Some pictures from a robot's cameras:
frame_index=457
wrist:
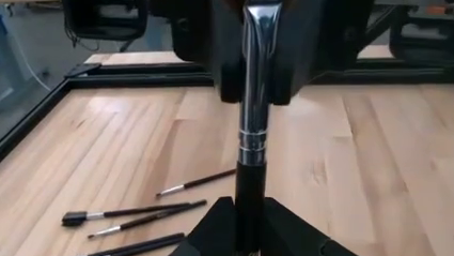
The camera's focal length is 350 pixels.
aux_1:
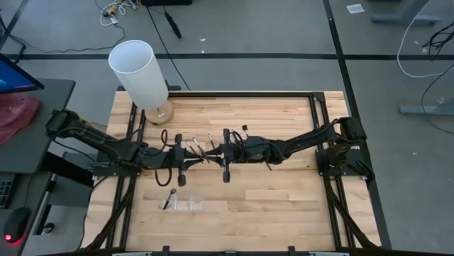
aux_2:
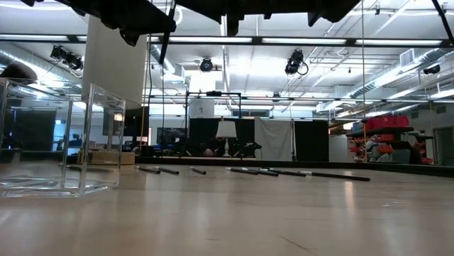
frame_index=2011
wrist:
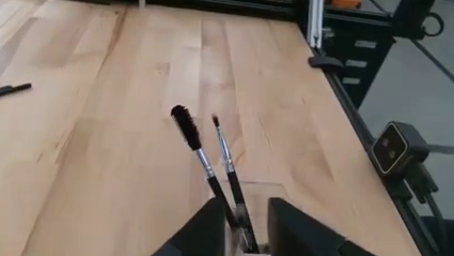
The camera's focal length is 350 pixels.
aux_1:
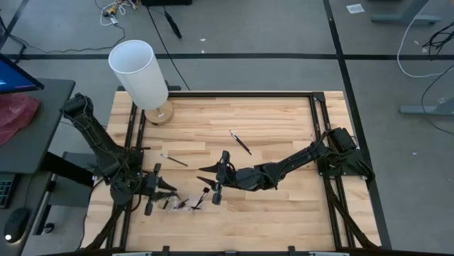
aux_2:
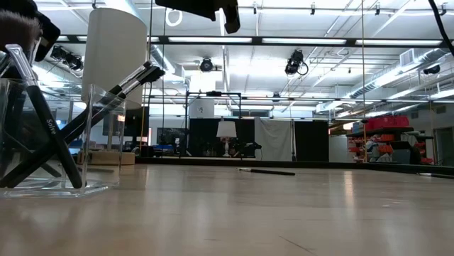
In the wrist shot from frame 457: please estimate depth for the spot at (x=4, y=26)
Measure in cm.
269.2
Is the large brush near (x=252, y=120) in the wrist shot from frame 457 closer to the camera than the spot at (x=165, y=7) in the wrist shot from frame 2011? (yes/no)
yes
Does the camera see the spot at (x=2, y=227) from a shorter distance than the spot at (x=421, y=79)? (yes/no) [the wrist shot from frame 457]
yes
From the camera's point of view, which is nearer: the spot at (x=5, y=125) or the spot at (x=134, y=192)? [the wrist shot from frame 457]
spot at (x=134, y=192)
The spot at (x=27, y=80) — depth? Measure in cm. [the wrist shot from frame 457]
295.7
